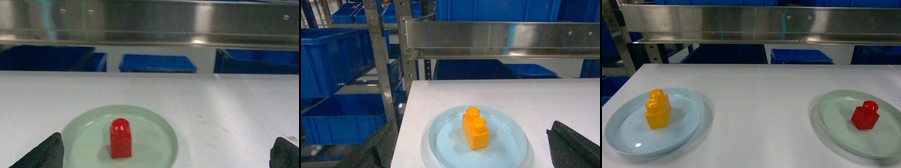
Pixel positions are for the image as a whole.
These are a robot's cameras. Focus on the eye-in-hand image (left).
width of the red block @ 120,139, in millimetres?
Around 30 mm, I'd say.
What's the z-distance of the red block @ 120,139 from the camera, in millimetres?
Looks like 341 mm.
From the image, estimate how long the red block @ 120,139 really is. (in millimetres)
I'd put the red block @ 120,139 at 59 mm.
